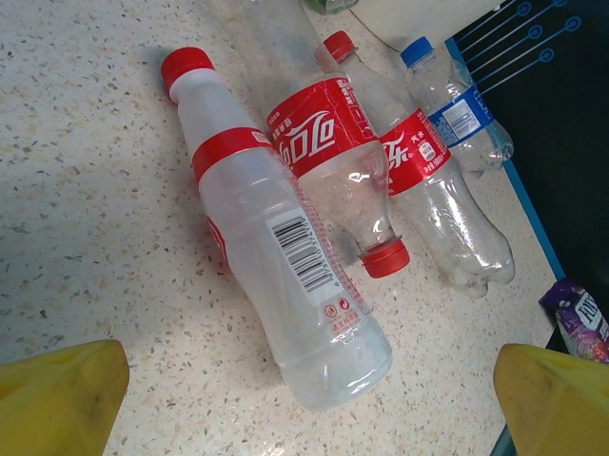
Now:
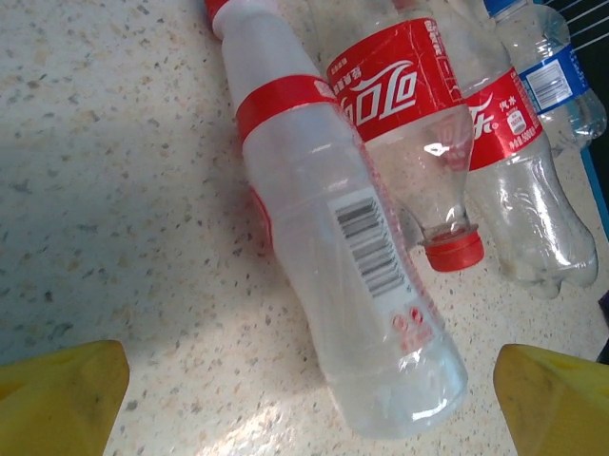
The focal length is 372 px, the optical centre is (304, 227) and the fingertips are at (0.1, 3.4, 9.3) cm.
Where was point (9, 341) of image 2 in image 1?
[11, 351]
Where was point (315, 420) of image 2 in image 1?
[277, 412]
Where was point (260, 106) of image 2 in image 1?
[209, 154]
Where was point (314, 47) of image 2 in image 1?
[255, 103]
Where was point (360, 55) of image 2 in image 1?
[289, 109]
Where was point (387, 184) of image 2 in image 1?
[324, 208]
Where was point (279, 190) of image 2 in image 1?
[228, 216]
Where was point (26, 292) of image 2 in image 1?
[25, 311]
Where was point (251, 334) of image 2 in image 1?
[215, 340]
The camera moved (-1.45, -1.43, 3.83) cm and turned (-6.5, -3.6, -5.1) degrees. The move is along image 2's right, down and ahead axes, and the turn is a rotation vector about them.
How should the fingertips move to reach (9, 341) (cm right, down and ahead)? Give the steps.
Match in image 1: (11, 351)
Lens distortion: small
With the camera's turn undone = (11, 351) rotated by (6.5, 3.6, 5.1) degrees = (47, 278)
Parallax in y = 278 − 341 = -63 px
Pixels from centre = 278 − 227 = 51 px
Depth = (focal length × move down − pixels from centre × move ahead) / parallax = (372 × (-1.43) − 51 × 3.83) / (-63) = (-531.96 − 195.33) / (-63) = -727.29 / (-63) = 11.5 cm
Right of the camera ≈ -9.3 cm
Down from the camera ≈ 3.6 cm
From the fingertips = (right, down, depth) − fingertips = (-9.3, 3.6, 11.5) − (0.1, 3.4, 9.3) = (-9.4, 0.2, 2.2) cm
Is that point where the fingertips would close? no
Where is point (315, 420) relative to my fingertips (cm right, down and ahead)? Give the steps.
Match in image 1: (277, 412)
Lens distortion: small
With the camera's turn undone = (277, 412) rotated by (6.5, 3.6, 5.1) degrees = (287, 360)
Parallax in y = 360 − 420 = -60 px
Pixels from centre = 360 − 227 = 133 px
Depth = (focal length × move down − pixels from centre × move ahead) / parallax = (372 × (-1.43) − 133 × 3.83) / (-60) = (-531.96 − 509.39) / (-60) = -1041.35 / (-60) = 17.4 cm
Right of the camera = (x − centre x) × depth / focal length = (315 − 304) × 17.4 / 372 = 0.5 cm
Down from the camera = (y − centre y) × depth / focal length = (420 − 227) × 17.4 / 372 = 9.0 cm
From the fingertips = (right, down, depth) − fingertips = (0.5, 9.0, 17.4) − (0.1, 3.4, 9.3) = (0.4, 5.6, 8.1) cm
Is that point where the fingertips would close? no
